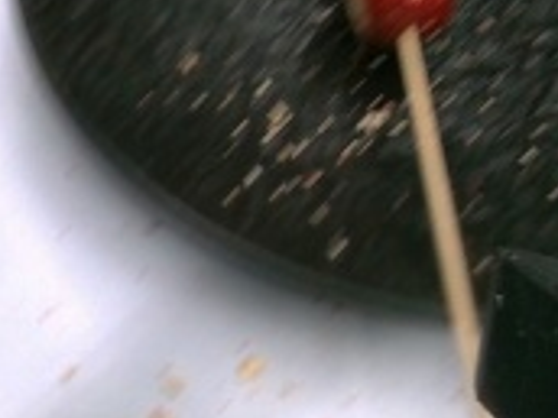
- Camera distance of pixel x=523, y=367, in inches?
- I'd say 3.8 in.
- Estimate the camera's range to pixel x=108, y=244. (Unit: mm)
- Roughly 161 mm from the viewpoint.
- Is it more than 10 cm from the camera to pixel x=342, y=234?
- yes
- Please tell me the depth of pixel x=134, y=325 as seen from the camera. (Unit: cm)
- The depth is 15.3 cm.
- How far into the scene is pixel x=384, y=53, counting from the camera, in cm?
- It's 19.3 cm away.
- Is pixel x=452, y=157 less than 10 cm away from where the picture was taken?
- no
